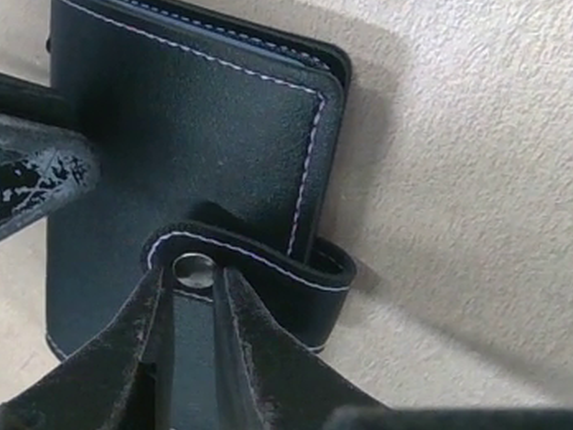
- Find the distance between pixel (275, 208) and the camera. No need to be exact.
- approximately 15 cm
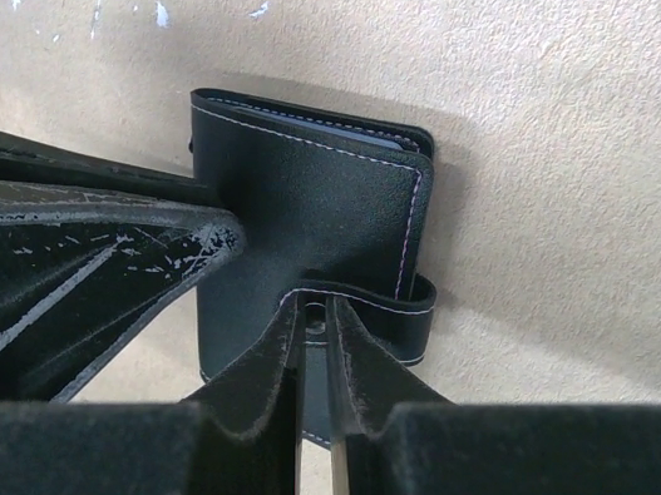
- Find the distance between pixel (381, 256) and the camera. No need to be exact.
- approximately 14 cm
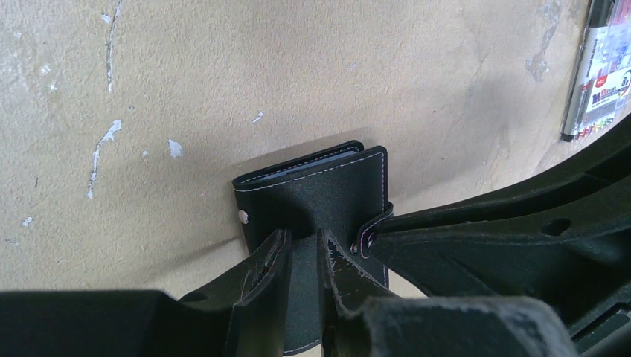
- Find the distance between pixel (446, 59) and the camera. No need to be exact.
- approximately 19 cm
